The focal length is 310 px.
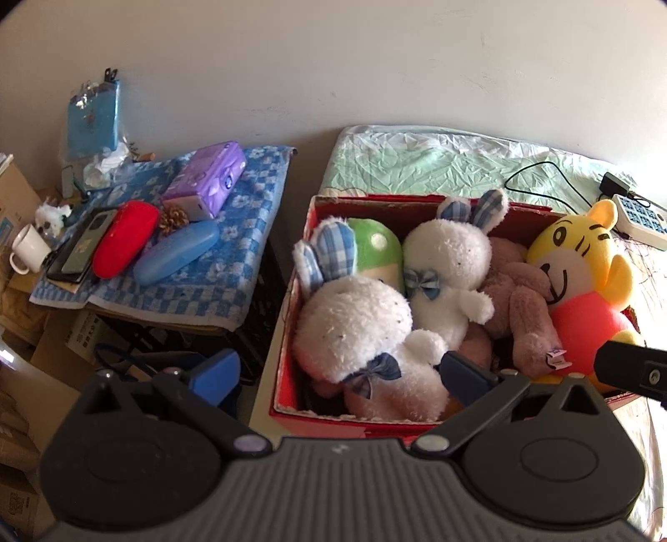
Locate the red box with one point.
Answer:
(308,233)

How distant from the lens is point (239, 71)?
529mm

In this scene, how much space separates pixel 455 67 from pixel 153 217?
0.623 metres

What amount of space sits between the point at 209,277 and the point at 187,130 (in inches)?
19.32

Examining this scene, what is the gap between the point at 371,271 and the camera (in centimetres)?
24.0

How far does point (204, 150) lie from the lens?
50.5 centimetres

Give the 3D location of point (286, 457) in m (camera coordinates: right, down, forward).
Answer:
(-0.012, 0.036, 0.054)

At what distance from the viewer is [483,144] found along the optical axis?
0.550 meters

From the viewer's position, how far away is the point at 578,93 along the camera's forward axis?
431 mm

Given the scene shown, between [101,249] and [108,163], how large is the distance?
379 mm

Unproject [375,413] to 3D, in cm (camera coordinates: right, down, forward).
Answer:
(2.2, 9.2, 19.6)

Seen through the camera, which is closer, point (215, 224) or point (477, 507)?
point (477, 507)

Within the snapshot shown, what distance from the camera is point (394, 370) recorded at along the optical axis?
7.41 inches

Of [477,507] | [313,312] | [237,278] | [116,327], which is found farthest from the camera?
[116,327]

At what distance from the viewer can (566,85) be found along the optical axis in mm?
429

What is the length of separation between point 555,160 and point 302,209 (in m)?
0.645

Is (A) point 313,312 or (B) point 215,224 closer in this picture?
(A) point 313,312

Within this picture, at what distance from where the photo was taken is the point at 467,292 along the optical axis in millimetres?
223
